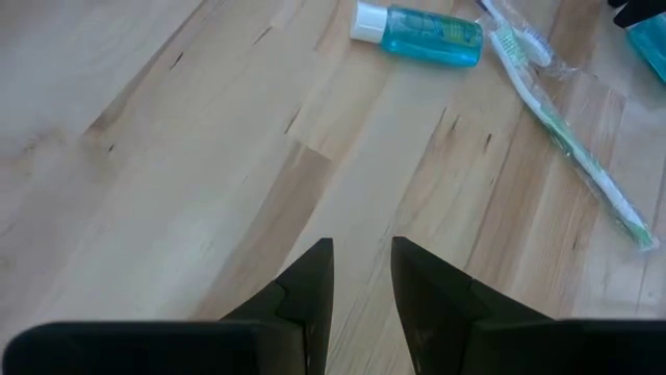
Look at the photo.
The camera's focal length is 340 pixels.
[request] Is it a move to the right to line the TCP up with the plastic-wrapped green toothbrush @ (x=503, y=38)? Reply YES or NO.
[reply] YES
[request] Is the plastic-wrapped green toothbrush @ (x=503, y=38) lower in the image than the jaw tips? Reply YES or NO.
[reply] NO.
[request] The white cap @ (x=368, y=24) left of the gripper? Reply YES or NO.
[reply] NO
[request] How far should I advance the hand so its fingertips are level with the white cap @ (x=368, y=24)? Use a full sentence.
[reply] The approach-axis offset between the TCP and the white cap @ (x=368, y=24) is 148 mm.
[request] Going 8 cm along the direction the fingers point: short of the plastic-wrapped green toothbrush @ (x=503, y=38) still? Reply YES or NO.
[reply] YES
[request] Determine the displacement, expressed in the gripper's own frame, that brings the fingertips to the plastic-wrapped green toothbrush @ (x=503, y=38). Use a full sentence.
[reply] The fingertips will meet the plastic-wrapped green toothbrush @ (x=503, y=38) after a gripper-frame move of 113 mm to the right, 77 mm up and 174 mm forward.
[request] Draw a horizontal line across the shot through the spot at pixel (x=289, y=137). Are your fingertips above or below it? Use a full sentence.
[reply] The fingertips appear below the spot at pixel (x=289, y=137) in the shot.
